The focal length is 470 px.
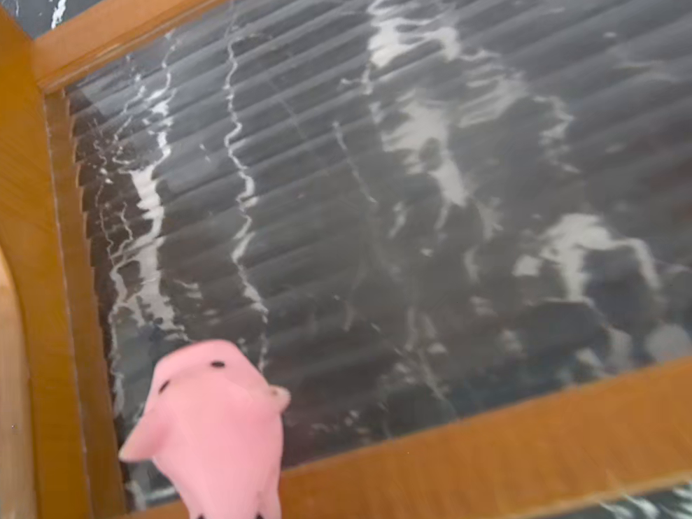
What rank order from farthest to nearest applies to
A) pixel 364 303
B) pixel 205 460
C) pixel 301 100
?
pixel 301 100 → pixel 364 303 → pixel 205 460

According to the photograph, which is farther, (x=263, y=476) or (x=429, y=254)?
(x=429, y=254)

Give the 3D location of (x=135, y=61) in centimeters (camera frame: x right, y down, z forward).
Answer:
(-8.3, -7.4, 17.4)

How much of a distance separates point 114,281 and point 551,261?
13.2cm

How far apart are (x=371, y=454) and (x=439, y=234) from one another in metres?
0.062

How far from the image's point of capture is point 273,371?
0.450 feet

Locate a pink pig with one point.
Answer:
(215, 437)

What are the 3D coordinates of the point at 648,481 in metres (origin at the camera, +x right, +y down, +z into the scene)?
(0.058, 0.042, 0.109)

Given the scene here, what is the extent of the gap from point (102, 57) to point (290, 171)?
0.313 feet

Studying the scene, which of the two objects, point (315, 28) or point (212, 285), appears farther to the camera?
point (315, 28)

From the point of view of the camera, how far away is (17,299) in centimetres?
11.4

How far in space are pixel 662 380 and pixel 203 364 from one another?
0.313ft

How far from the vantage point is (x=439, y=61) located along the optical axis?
16.2cm

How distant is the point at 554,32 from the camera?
16.1 cm

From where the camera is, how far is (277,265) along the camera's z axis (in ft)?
0.482

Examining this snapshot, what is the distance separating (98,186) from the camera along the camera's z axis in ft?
0.524

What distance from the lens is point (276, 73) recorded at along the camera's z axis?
16.6cm

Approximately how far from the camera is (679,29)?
15.7 cm
